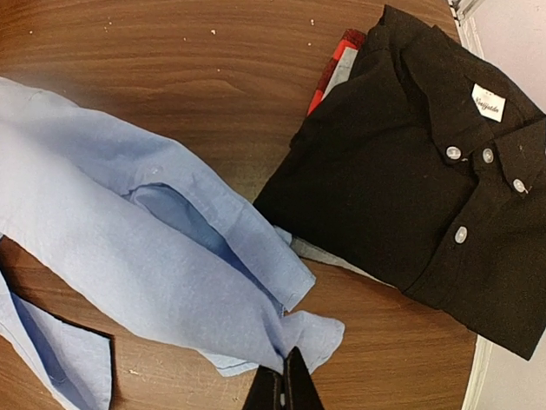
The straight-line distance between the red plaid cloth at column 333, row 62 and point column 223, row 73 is 109 mm.
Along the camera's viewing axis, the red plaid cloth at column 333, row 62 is 251 mm out.
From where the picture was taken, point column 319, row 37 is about 288 mm away.
